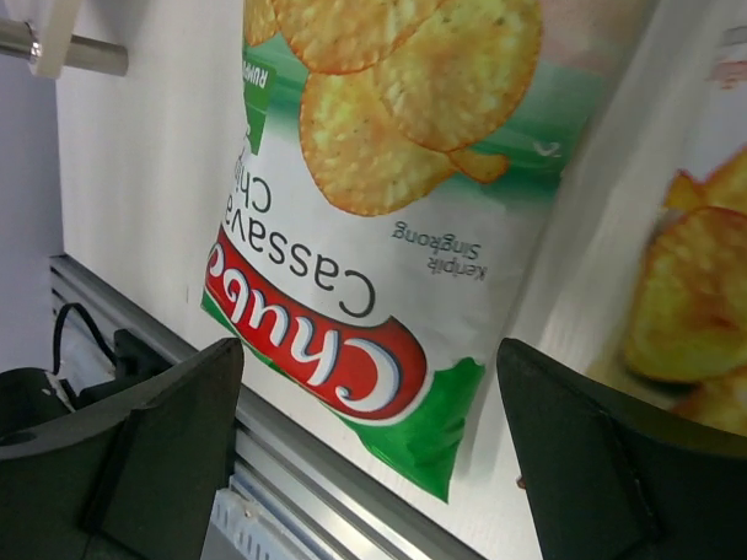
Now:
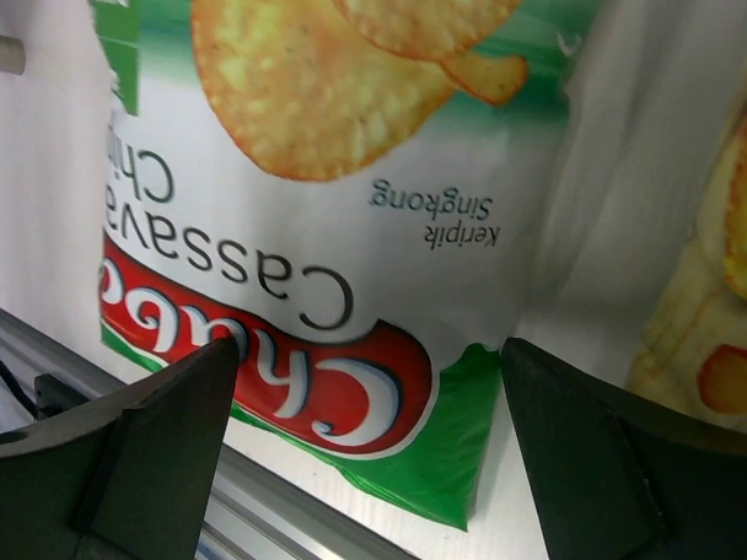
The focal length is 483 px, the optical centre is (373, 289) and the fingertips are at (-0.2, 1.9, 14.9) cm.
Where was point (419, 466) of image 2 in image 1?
[409, 439]
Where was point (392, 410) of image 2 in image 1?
[393, 387]
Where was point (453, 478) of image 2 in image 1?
[435, 455]
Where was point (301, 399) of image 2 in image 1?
[329, 368]
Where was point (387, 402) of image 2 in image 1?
[390, 379]
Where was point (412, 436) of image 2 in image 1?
[406, 413]
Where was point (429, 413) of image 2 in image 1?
[421, 398]
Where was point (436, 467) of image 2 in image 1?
[422, 443]
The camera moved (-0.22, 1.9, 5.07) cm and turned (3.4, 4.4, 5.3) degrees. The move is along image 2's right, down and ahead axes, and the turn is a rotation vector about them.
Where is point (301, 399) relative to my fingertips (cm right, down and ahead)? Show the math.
In image 1: (329, 368)
Lens distortion: small
With the camera's turn undone = (329, 368) rotated by (-3.4, -4.4, -5.3) degrees = (300, 404)
Shift in y = 404 - 399 = 5 px, too small to triangulate
Estimated depth ≈ 14.0 cm
Right of the camera = (x - centre x) · depth / focal length = (301 - 373) · 14.0 / 483 = -2.1 cm
Down from the camera = (y - centre y) · depth / focal length = (399 - 289) · 14.0 / 483 = 3.2 cm
Offset = (right, down, depth) - fingertips = (-2.1, 3.2, 14.0) - (-0.2, 1.9, 14.9) = (-1.9, 1.3, -0.9) cm
Between the fingers? yes
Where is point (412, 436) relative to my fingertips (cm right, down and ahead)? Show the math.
In image 1: (406, 413)
Lens distortion: too large to triangulate
Estimated depth ≈ 14.1 cm
Right of the camera = (x - centre x) · depth / focal length = (412 - 373) · 14.1 / 483 = 1.1 cm
Down from the camera = (y - centre y) · depth / focal length = (436 - 289) · 14.1 / 483 = 4.3 cm
Offset = (right, down, depth) - fingertips = (1.1, 4.3, 14.1) - (-0.2, 1.9, 14.9) = (1.3, 2.4, -0.8) cm
Between the fingers? yes
